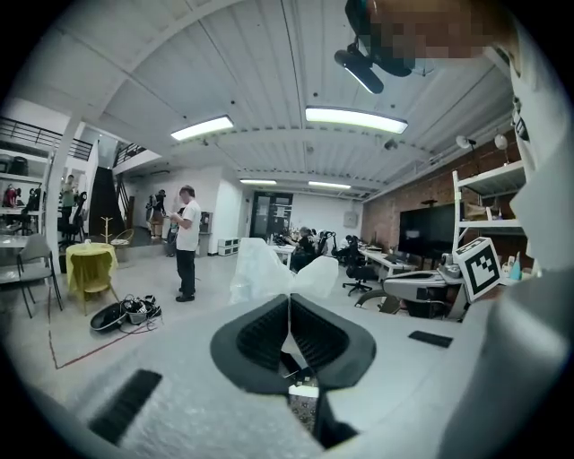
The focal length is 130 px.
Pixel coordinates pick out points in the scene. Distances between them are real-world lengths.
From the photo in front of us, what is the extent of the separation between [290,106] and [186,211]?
2.01 meters

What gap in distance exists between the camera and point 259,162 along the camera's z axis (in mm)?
3655

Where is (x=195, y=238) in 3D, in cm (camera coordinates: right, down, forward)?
(-118.3, 13.7, 155.9)

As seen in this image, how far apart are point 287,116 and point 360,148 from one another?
156.2 centimetres

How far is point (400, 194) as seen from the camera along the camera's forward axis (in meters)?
2.79

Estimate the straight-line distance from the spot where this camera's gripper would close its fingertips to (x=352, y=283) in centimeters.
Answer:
319.3

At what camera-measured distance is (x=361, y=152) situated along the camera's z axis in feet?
8.02

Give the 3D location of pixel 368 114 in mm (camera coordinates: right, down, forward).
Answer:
(889, -1237, 1084)

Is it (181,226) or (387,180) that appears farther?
(387,180)

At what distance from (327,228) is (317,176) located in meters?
1.94

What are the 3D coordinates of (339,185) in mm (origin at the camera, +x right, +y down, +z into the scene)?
(1516, -1218, 3646)

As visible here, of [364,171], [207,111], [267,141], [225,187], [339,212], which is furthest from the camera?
[339,212]

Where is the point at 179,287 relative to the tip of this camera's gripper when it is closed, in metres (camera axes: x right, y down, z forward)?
(-1.754, 0.929, 1.665)

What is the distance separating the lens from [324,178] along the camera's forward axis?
4.00 m

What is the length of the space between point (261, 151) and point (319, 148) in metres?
1.37

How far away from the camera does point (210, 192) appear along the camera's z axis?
3726 mm

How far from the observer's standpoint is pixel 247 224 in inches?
206.51

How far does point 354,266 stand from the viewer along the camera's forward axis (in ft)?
8.20

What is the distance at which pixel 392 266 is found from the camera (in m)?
1.99

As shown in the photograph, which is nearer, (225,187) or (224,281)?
(224,281)

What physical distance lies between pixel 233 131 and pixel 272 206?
3.06 metres

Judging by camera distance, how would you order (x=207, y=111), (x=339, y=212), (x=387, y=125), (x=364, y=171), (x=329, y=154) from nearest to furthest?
1. (x=387, y=125)
2. (x=207, y=111)
3. (x=329, y=154)
4. (x=364, y=171)
5. (x=339, y=212)

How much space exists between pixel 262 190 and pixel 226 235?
214.8 cm

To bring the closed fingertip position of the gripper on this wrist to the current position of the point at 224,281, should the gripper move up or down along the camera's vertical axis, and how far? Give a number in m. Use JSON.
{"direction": "down", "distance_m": 0.984}

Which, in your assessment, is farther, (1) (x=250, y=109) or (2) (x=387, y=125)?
(1) (x=250, y=109)

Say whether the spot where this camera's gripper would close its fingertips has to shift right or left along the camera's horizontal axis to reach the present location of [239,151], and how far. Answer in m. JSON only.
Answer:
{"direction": "left", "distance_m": 1.201}

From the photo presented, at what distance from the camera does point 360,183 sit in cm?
382.4
